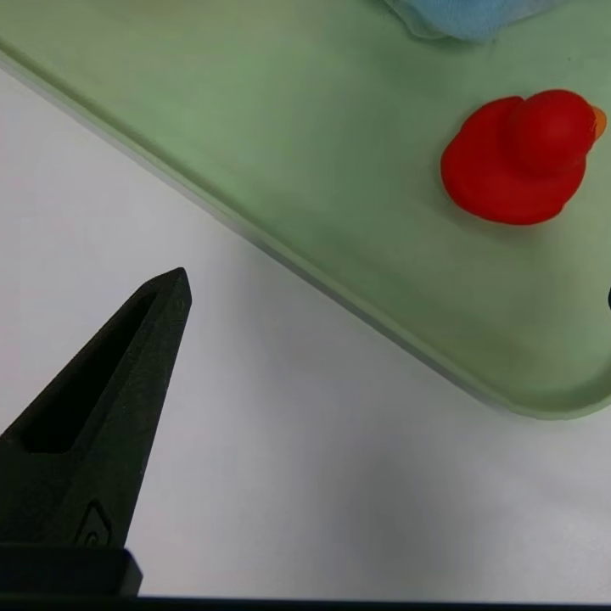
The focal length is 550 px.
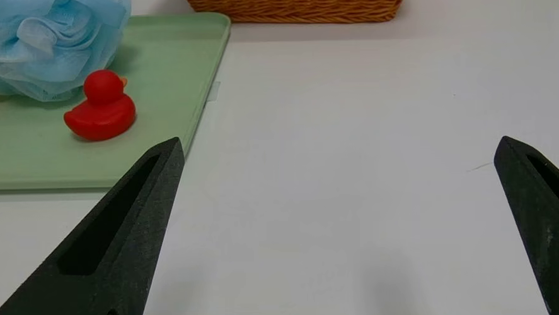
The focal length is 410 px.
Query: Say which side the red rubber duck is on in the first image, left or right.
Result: right
